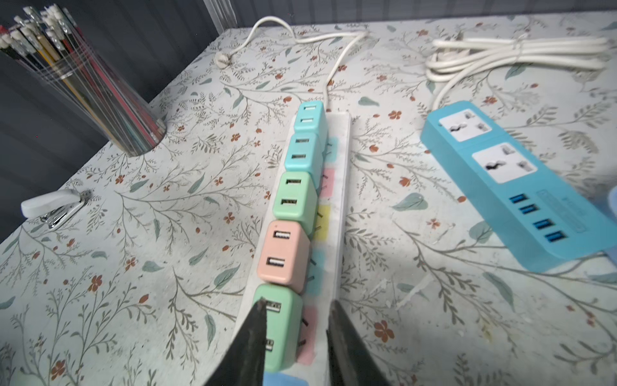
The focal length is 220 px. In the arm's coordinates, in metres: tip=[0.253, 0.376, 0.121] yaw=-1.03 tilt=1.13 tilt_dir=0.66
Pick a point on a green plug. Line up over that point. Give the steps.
Green plug: pixel (283, 330)
Spot straight below the gripper: (321, 330)
Error right in the image ≈ -0.017 m
Error up in the image ≈ -0.003 m
Image right, in the arm's axes = (cos(yaw), sin(yaw)) = (cos(-1.03), sin(-1.03)) = (0.515, -0.857)
Image up, in the arm's axes = (-sin(yaw), cos(yaw)) = (0.857, 0.515)
Move = error right * image right + error up * image up = -0.017 * (0.515, -0.857) + (-0.003) * (0.857, 0.515) = (-0.011, 0.013) m
Target = tip + move = (0.253, 0.376) + (-0.011, 0.013) = (0.242, 0.389) m
Length of the move = sqrt((-0.011)^2 + 0.013^2) = 0.017 m
Lined up already (within 0.02 m)? 0.017 < 0.02, so yes
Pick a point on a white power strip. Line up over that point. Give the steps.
White power strip: pixel (339, 187)
Spot straight below the gripper: (321, 330)
Error right in the image ≈ 0.027 m
Error up in the image ≈ 0.113 m
Image right, in the arm's axes = (cos(yaw), sin(yaw)) = (cos(-1.03), sin(-1.03)) = (0.515, -0.857)
Image up, in the arm's axes = (-sin(yaw), cos(yaw)) = (0.857, 0.515)
Move = error right * image right + error up * image up = 0.027 * (0.515, -0.857) + 0.113 * (0.857, 0.515) = (0.111, 0.035) m
Target = tip + move = (0.253, 0.376) + (0.111, 0.035) = (0.364, 0.411) m
Length of the move = sqrt(0.111^2 + 0.035^2) = 0.116 m
Lined up already (within 0.02 m)? 0.116 >= 0.02, so no
